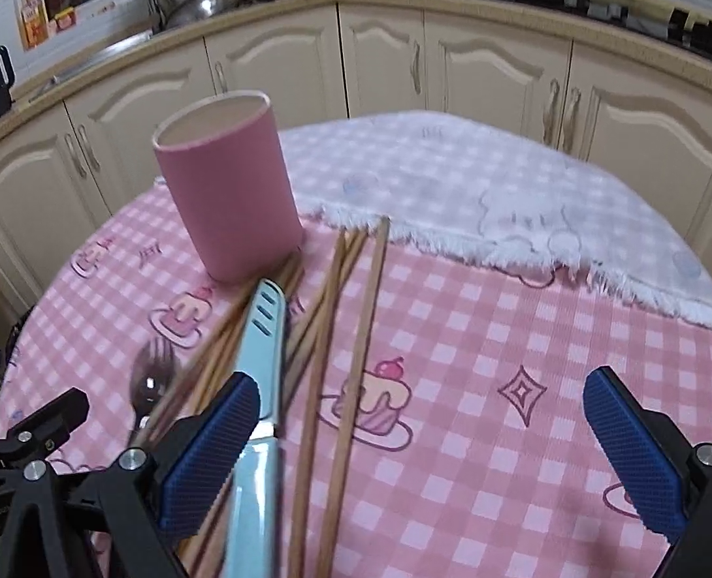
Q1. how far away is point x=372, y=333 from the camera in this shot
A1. 23.5 centimeters

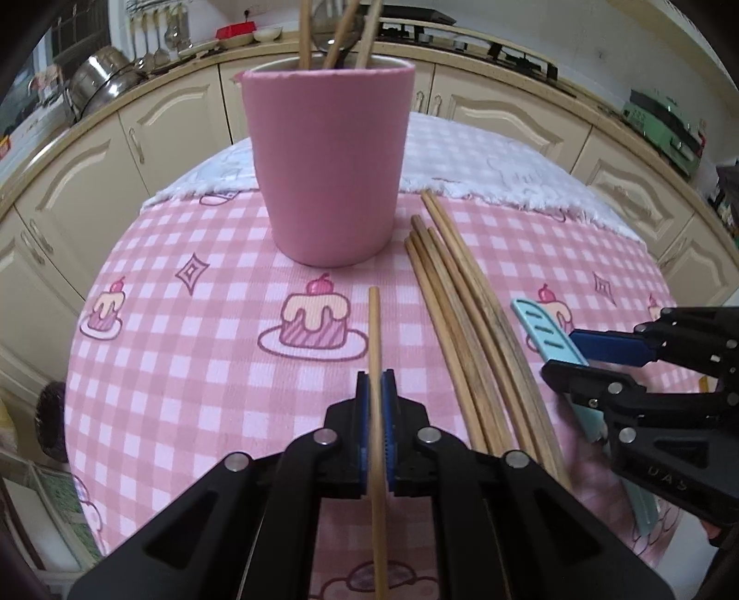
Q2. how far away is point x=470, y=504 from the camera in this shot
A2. 5.1 centimeters

